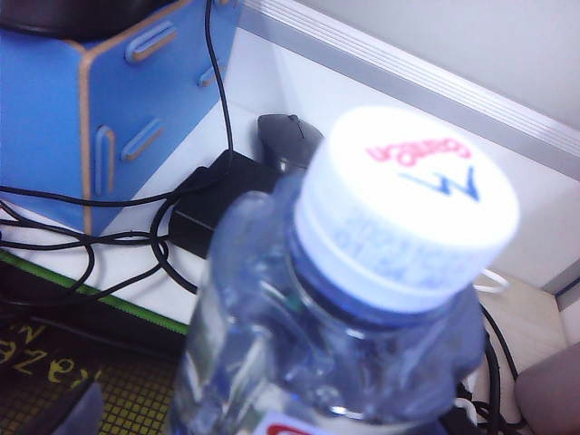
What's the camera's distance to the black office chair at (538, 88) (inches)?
not in the image
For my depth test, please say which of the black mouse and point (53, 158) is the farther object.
black mouse
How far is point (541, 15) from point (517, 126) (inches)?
3.3
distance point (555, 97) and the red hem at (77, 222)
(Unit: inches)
can't see any red hem
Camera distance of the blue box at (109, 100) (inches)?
7.7
